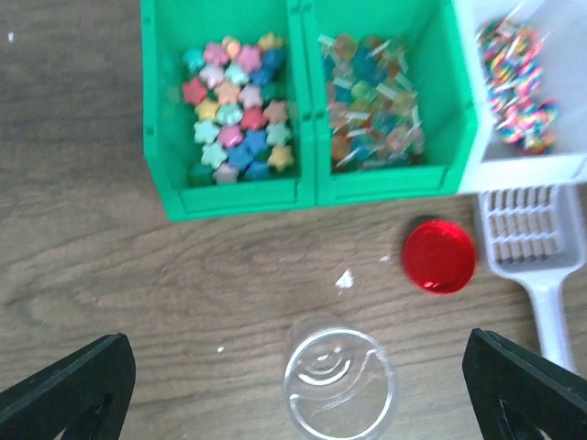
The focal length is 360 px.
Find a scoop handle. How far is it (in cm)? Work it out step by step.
Pixel: (545, 297)
Edges: (537, 331), (566, 326)
Apparent span = √((566 − 537)² + (331 − 326)²) = 29 px
Actual span ≈ 2.4 cm
Distance = focal length × actual span / apparent span = 360 × 2.4 / 29 = 29.8 cm
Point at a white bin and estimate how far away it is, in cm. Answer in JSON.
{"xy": [496, 167], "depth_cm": 29.3}
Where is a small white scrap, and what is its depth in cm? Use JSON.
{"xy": [345, 281], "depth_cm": 31.9}
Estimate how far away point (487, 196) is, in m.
0.326
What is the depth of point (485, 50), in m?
0.343
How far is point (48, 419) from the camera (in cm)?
6.4
